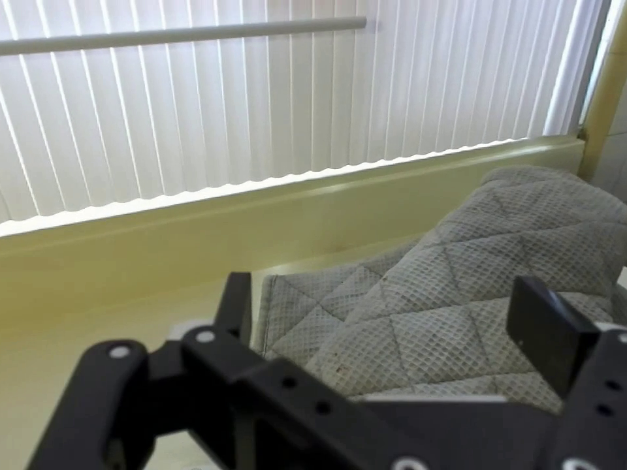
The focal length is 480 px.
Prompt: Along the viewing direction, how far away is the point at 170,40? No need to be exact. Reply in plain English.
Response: That's 37cm.

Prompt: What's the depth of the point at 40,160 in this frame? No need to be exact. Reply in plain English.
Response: 38cm.

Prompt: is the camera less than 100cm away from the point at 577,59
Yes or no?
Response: yes

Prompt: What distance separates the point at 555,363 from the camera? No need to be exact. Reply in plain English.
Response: Maybe 14cm.

